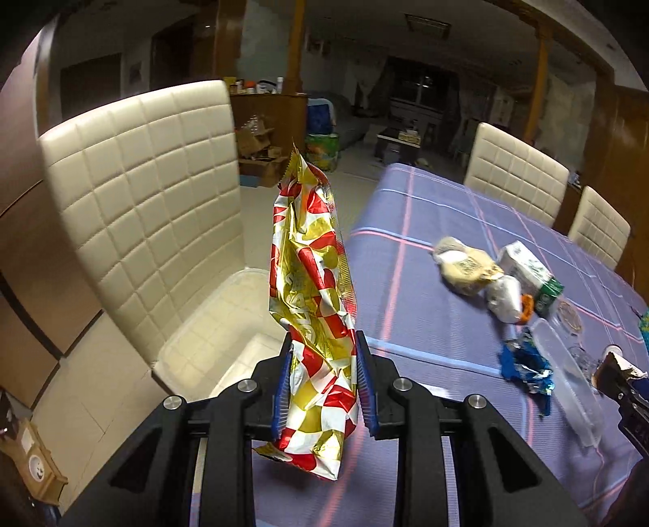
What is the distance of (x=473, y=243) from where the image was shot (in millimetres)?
334

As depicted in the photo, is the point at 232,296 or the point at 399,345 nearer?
the point at 399,345

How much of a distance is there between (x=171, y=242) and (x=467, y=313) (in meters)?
0.479

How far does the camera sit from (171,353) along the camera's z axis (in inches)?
17.98

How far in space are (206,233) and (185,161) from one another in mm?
166

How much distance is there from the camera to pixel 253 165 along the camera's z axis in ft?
6.684

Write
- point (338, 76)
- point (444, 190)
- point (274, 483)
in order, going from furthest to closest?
point (338, 76), point (444, 190), point (274, 483)

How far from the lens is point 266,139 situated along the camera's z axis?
6.482ft

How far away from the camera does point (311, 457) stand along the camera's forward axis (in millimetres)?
76

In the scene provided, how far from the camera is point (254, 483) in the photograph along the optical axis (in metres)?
0.105

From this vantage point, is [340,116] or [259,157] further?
[340,116]

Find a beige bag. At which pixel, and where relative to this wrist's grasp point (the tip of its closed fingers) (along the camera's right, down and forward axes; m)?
[463,269], offset (0.147, -0.040, 0.106)

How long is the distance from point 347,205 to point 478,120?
439.7 centimetres

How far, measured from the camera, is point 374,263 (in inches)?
10.58

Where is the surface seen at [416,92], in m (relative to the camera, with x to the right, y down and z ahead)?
(2.134, -4.259, 4.351)

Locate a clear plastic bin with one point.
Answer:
[569,390]

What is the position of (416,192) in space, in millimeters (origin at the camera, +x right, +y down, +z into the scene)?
(180, -163, 448)

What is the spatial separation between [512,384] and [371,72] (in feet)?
20.714

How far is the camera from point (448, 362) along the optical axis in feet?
0.599
